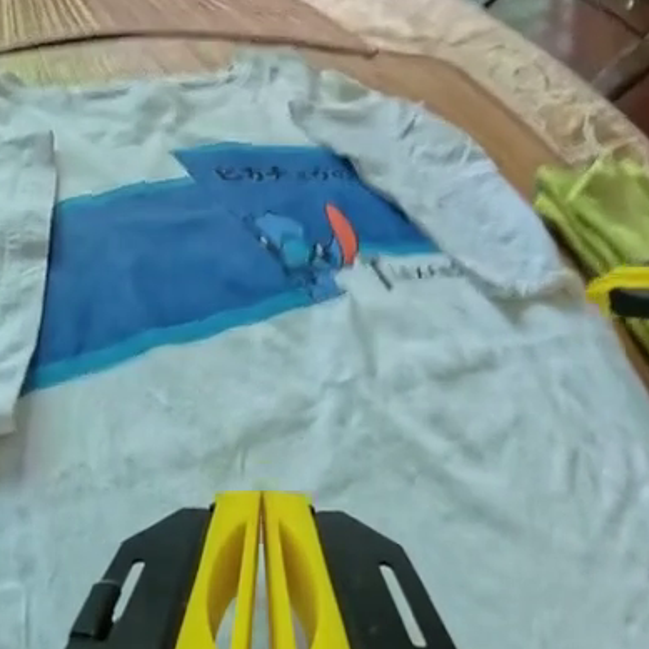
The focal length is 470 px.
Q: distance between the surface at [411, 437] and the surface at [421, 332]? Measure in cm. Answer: Approx. 9.0 cm
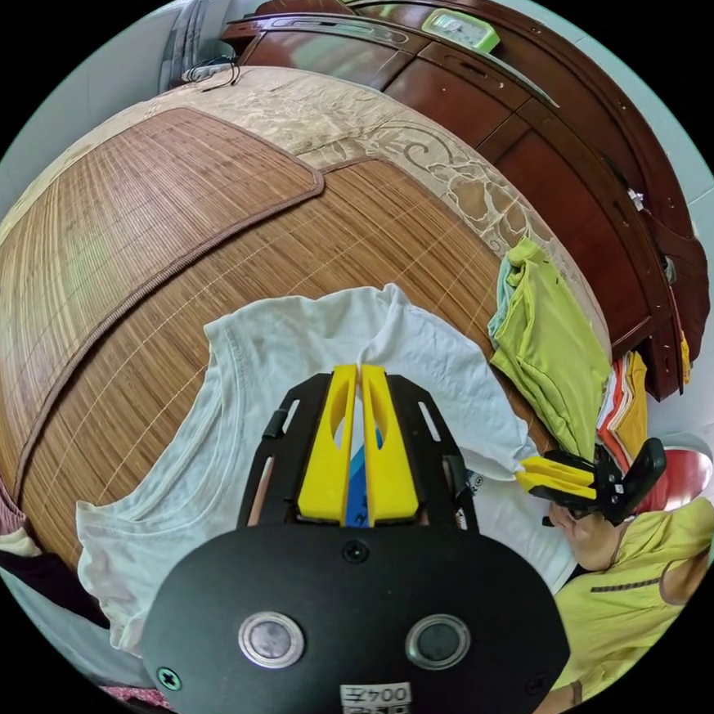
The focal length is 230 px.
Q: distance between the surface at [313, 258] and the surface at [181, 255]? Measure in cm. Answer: Approx. 17.0 cm
